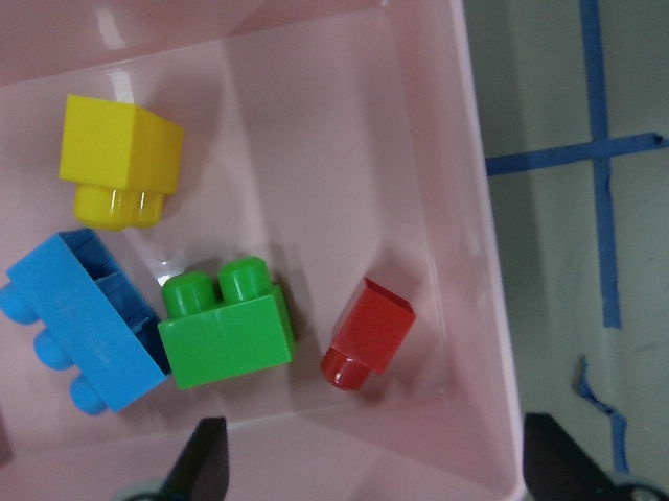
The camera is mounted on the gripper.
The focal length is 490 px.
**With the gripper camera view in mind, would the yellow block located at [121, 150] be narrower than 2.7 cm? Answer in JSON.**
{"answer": false}

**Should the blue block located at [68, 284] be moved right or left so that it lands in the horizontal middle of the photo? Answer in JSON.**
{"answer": "right"}

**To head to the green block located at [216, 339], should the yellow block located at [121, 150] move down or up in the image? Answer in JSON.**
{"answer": "down"}

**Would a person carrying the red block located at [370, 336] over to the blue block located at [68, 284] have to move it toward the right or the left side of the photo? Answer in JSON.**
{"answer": "left"}

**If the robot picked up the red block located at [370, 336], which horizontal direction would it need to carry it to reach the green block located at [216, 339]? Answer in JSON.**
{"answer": "left"}

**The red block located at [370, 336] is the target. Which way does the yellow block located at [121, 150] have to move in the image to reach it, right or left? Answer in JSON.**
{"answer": "right"}

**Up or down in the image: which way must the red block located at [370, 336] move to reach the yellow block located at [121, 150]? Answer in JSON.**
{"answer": "up"}

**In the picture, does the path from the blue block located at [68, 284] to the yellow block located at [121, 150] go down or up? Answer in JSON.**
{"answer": "up"}

